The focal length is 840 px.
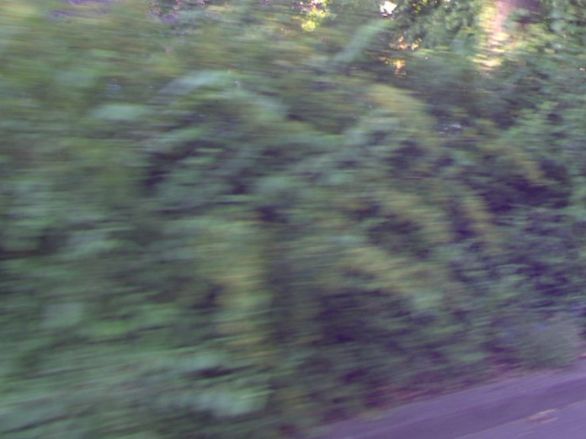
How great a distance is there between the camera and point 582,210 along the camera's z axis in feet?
18.0

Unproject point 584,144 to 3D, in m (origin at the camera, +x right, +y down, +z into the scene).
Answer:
(2.00, -0.49, 5.54)

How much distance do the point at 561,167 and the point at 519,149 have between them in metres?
0.48

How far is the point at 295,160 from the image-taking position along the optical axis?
381cm

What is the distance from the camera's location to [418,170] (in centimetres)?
495

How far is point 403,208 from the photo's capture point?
4.49 meters

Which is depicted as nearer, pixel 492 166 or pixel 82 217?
pixel 82 217

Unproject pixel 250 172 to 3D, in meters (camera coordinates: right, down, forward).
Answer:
(-0.19, -0.21, 3.91)

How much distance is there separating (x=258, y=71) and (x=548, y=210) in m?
1.92

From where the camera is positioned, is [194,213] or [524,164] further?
[524,164]

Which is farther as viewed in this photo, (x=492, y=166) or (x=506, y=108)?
(x=506, y=108)

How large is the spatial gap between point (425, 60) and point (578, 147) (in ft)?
3.78

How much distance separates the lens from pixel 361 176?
4.03 meters

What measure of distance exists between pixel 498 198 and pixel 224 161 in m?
1.91

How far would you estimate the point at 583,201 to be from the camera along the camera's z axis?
491 centimetres

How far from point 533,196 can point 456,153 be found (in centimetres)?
85

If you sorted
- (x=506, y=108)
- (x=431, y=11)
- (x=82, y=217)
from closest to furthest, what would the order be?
(x=82, y=217), (x=431, y=11), (x=506, y=108)

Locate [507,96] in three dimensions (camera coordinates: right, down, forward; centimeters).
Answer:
(166, -91, 626)

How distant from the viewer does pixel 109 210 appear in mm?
3634

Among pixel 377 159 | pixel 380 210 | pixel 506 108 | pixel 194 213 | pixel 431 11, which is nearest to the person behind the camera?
pixel 194 213

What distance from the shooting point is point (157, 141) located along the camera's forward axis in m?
3.65

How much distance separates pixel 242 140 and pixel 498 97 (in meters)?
3.09

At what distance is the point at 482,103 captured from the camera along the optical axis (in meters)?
5.31
